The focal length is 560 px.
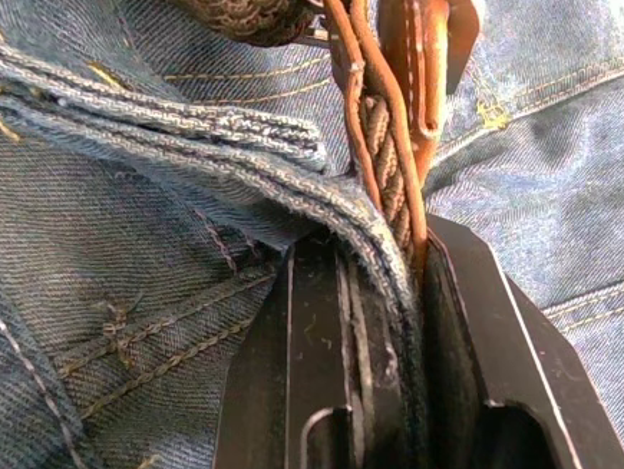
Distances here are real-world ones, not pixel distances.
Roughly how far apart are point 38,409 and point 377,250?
0.057 metres

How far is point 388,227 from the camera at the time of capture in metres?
0.072

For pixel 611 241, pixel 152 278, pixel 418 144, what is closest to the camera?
pixel 418 144

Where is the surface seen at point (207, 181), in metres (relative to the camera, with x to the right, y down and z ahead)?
(-0.014, -0.007, 0.074)

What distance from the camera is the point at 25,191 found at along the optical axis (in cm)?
9.9

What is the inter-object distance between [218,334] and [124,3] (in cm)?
7.3

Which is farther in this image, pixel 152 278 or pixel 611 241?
pixel 611 241

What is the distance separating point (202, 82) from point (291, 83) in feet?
0.076

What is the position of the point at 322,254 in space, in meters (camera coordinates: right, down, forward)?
(0.001, 0.003, 0.072)

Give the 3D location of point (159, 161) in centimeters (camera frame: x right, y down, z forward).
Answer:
(-1.9, -0.9, 7.0)

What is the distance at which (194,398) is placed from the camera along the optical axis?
0.099 m

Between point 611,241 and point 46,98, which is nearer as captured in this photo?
point 46,98

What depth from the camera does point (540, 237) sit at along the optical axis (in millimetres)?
171

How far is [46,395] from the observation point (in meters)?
0.086

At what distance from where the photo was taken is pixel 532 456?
5.6cm

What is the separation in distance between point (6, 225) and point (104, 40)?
0.139 ft

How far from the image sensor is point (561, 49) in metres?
0.213

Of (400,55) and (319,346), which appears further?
(400,55)

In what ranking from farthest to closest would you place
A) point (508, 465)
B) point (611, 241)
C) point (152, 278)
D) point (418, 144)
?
point (611, 241), point (152, 278), point (418, 144), point (508, 465)

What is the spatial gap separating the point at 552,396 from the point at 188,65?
10.2 centimetres

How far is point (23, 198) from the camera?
0.099 metres

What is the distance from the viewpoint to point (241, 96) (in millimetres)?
131

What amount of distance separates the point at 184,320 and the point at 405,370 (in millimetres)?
50
